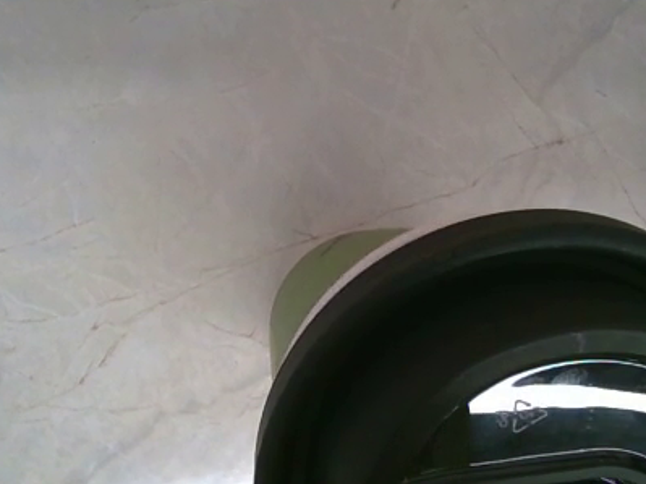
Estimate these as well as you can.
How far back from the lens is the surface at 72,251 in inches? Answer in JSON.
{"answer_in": 8.0}

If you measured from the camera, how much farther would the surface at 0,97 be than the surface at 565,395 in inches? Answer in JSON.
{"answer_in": 4.4}

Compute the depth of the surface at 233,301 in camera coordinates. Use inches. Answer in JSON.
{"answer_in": 8.4}

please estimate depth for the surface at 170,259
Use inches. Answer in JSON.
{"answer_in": 8.2}

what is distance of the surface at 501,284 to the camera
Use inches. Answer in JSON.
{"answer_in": 3.4}

